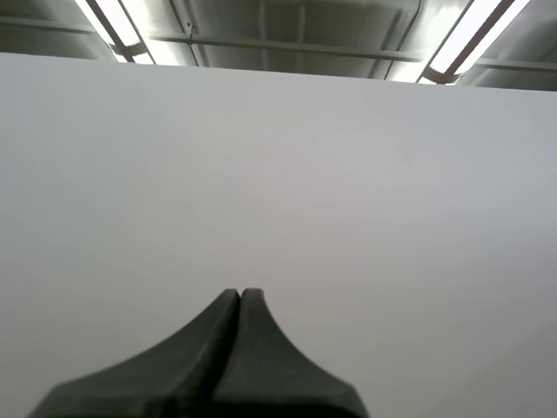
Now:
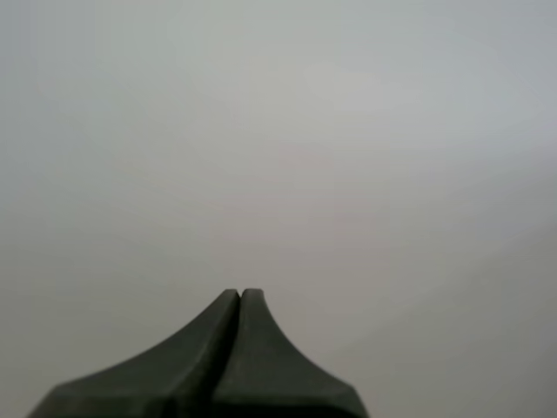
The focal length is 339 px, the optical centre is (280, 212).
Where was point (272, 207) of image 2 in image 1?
[296, 294]
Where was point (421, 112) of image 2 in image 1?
[434, 201]
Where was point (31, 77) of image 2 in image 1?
[83, 178]
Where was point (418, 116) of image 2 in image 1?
[431, 205]
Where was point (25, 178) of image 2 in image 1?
[66, 268]
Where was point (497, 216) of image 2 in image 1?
[522, 300]
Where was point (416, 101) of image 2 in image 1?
[428, 191]
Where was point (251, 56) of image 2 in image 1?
[274, 156]
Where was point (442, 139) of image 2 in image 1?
[457, 226]
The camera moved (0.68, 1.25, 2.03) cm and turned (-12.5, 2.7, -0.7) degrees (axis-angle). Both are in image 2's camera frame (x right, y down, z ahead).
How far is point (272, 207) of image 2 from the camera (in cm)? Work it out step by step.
Match in image 1: (296, 294)
Lens distortion: small
Without the rotation = (296, 294) rotated by (12.5, -2.7, 0.7) degrees = (279, 219)
Disparity in y = 219 - 207 = 12 px
Pixels from centre = 219 - 212 = 7 px
Depth = (focal length * move down - pixels from centre * move ahead) / disparity = (339 * 1.25 - 7 * 2.03) / 12 = (423.75 - 14.21) / 12 = 409.54 / 12 = 34.1 cm
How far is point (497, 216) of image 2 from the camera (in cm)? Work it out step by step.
Match in image 1: (522, 300)
Lens distortion: small
Without the rotation = (522, 300) rotated by (12.5, -2.7, 0.7) degrees = (491, 225)
Disparity in y = 225 - 216 = 9 px, too small to triangulate
Depth: about 35.8 cm
